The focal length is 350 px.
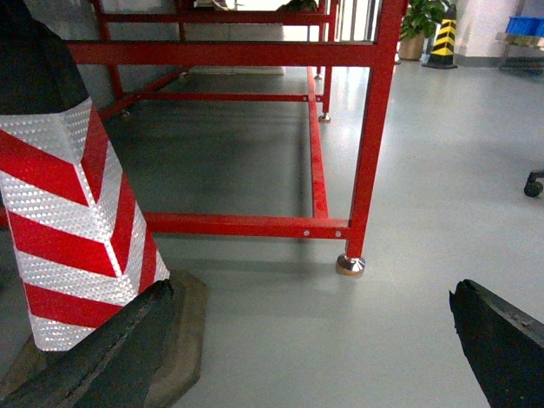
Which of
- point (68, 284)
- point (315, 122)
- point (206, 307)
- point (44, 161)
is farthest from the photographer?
point (315, 122)

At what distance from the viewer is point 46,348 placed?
616mm

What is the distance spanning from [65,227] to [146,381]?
52.8 cm

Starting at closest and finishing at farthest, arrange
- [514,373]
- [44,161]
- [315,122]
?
[514,373] < [44,161] < [315,122]

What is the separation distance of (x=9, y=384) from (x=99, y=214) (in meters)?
0.391

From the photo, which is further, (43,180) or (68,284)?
(68,284)

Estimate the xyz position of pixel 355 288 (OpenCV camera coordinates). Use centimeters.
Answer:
(21.6, 22.0, 89.4)

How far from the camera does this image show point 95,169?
54.0 cm

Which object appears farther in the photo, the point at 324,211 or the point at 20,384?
the point at 324,211

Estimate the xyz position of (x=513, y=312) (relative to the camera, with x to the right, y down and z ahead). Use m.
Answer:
(0.056, 0.026, 0.080)

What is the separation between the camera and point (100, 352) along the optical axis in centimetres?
7.2

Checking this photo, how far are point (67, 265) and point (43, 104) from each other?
0.814 feet

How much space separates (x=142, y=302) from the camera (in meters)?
0.089

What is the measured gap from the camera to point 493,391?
81mm

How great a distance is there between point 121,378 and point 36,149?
515 millimetres

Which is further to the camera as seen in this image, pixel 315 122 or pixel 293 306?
pixel 315 122

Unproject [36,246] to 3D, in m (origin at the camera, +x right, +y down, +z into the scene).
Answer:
(-0.364, 0.065, 0.540)

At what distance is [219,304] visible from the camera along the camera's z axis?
0.850 meters

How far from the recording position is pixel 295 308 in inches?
32.94

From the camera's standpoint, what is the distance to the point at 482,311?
8.2 centimetres

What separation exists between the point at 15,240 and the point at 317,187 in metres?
0.767

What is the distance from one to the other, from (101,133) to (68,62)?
111 millimetres

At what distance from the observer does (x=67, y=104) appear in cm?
49.0
